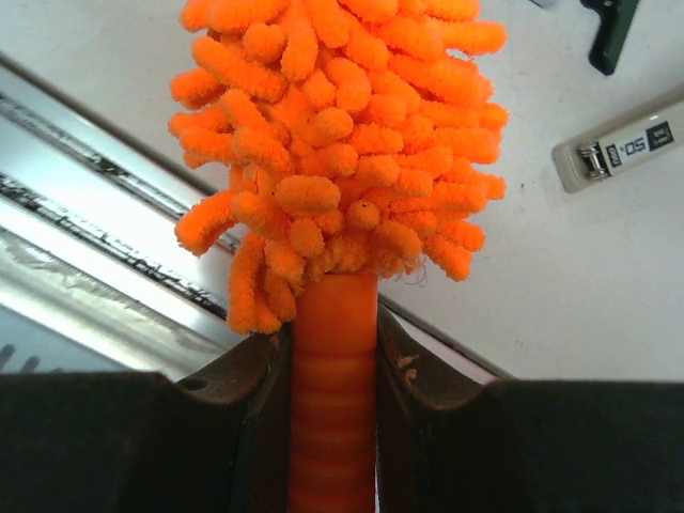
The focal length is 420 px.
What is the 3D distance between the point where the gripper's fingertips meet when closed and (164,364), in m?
0.100

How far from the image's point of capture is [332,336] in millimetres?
112

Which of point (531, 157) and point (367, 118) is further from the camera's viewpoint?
point (531, 157)

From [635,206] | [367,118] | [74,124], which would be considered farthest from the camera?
[635,206]

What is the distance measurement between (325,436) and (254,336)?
0.032 meters

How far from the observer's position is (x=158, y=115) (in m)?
0.202

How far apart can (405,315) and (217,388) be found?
17.6cm

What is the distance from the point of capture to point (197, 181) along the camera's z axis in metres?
0.207

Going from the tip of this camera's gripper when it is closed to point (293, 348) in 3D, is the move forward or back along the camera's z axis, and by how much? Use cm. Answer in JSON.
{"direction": "back", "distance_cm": 3.9}

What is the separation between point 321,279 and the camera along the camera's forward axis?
0.364ft

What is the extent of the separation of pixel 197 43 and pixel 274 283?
0.061 m

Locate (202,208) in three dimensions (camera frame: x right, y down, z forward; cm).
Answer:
(-3.3, -1.2, 10.1)

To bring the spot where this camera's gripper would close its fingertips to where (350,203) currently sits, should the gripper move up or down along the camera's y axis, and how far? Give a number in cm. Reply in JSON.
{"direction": "up", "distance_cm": 3.2}

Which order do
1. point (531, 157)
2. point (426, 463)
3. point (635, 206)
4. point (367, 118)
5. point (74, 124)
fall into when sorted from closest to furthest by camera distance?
1. point (426, 463)
2. point (367, 118)
3. point (74, 124)
4. point (531, 157)
5. point (635, 206)

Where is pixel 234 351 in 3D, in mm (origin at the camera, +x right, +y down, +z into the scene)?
(-25, 21, 100)

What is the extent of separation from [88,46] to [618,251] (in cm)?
33.2

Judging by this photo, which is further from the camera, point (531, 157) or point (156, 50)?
point (531, 157)

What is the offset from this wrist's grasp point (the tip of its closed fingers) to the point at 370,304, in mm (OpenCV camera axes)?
(10, -6, -33)

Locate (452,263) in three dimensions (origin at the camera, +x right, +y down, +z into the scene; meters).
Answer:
(0.032, 0.001, 0.121)

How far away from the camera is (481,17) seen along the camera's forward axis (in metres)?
0.255

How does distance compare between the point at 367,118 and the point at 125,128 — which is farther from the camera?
the point at 125,128

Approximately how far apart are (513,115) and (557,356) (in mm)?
155

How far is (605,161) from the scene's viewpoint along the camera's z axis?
0.242 metres

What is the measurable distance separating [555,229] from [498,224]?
4.3 centimetres

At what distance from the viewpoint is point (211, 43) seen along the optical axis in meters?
0.099

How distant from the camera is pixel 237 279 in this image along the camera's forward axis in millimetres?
105

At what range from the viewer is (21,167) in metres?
0.184
